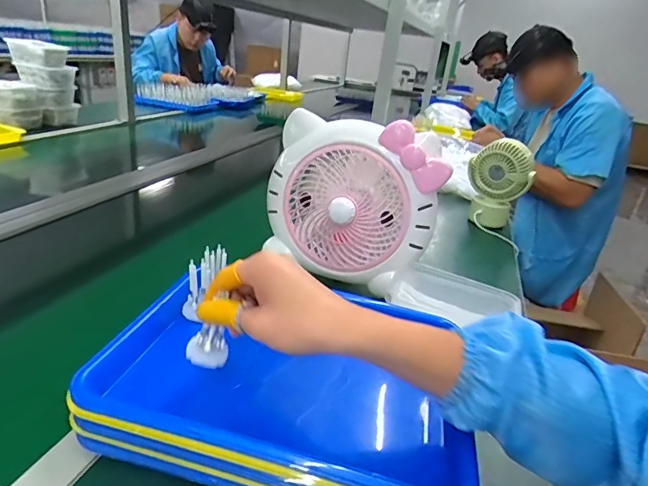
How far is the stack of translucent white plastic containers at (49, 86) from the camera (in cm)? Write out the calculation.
Opposite edges: (41, 41), (41, 125)
Physical size ≈ 24.8 cm
Size in pixels = 125 − 41 = 84 px
Focal length ≈ 450 px
Depth = focal length × physical size ÷ size in pixels = 450 × 24.8 ÷ 84 = 132.9 cm
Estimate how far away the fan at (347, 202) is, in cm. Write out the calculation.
Opposite edges: (401, 119), (350, 283)
Physical size ≈ 25.1 cm
Size in pixels = √((401 − 350)² + (283 − 119)²) = 172 px
Depth = focal length × physical size ÷ size in pixels = 450 × 25.1 ÷ 172 = 65.7 cm
